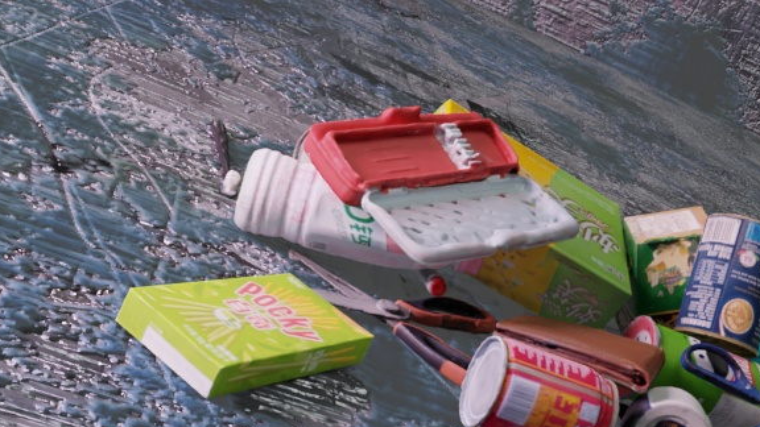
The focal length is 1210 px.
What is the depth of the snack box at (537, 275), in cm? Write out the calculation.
Edges: (506, 135), (604, 325)
Physical size: about 19.6 cm
Size in pixels = sqrt((604 - 506)^2 + (325 - 135)^2) = 214 px
Depth = focal length * physical size / size in pixels = 1210 * 19.6 / 214 = 110.8 cm
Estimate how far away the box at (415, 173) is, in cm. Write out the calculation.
Edges: (304, 142), (578, 228)
Physical size: about 22.7 cm
Size in pixels = sqrt((578 - 304)^2 + (228 - 142)^2) = 287 px
Depth = focal length * physical size / size in pixels = 1210 * 22.7 / 287 = 95.7 cm
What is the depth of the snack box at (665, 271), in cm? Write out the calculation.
Edges: (666, 210), (666, 323)
Physical size: about 10.7 cm
Size in pixels = 323 - 210 = 113 px
Depth = focal length * physical size / size in pixels = 1210 * 10.7 / 113 = 114.6 cm
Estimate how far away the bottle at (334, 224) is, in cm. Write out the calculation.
Edges: (233, 215), (419, 265)
Physical size: about 15.3 cm
Size in pixels = sqrt((419 - 233)^2 + (265 - 215)^2) = 193 px
Depth = focal length * physical size / size in pixels = 1210 * 15.3 / 193 = 95.9 cm
